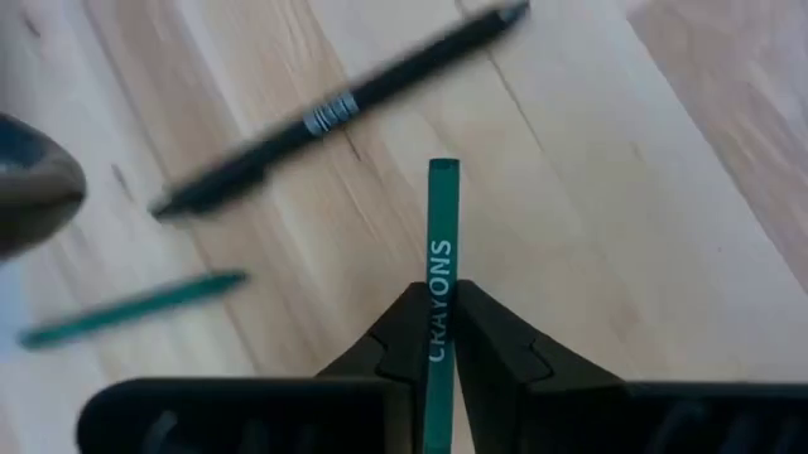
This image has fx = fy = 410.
- For the gripper to reach the green crayon at x=442, y=227, is the correct image-space direction down or up?
- Up.
- Horizontally, is the gripper on the left of the black pen at x=342, y=106?
- Nope.
- To land on the black pen at x=342, y=106, should the green crayon at x=442, y=227 move up or down on screen?
- Up.
- moving the gripper 0.7 in forward: do the fingertips end up past the black pen at x=342, y=106?
- Nope.
